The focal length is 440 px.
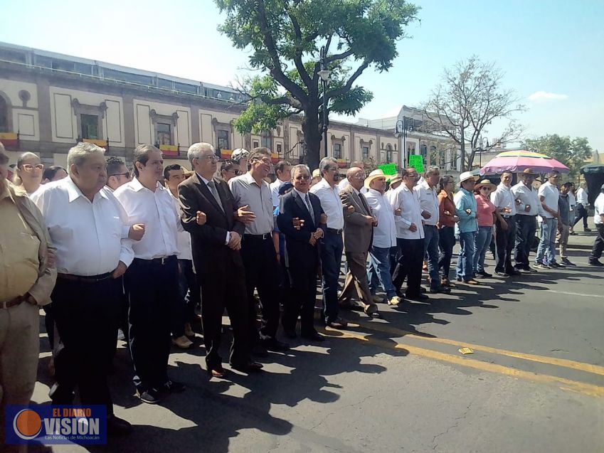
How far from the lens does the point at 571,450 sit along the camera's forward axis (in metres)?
2.77

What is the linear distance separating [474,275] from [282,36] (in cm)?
1233

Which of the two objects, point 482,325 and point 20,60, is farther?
point 20,60

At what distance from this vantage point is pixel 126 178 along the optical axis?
5564 millimetres

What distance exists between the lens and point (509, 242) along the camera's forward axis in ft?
28.7

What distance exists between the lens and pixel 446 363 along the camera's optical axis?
13.8 ft

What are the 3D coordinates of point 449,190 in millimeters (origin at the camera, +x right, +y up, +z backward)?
(2691, 663, -7990)

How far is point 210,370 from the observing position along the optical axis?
4.05 meters

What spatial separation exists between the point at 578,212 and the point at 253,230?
1493 cm

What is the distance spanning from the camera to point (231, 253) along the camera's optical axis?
13.1 feet

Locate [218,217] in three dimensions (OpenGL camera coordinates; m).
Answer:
(-0.74, 0.08, -3.89)

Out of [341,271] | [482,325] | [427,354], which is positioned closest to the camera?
[427,354]

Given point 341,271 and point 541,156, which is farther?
point 541,156

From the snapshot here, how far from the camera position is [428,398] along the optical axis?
3.50 metres

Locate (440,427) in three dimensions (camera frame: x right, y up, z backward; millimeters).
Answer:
(968, -1407, -3068)

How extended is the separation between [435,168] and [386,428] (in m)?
5.20

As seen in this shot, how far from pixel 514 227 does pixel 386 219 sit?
383cm

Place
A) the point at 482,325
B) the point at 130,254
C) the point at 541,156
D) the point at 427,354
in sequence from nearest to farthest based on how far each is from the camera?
the point at 130,254 < the point at 427,354 < the point at 482,325 < the point at 541,156

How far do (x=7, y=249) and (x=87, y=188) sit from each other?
2.46 ft

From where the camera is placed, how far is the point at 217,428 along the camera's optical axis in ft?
10.3

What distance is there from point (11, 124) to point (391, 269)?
2615 cm

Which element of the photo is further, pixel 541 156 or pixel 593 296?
pixel 541 156

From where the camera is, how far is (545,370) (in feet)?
13.3
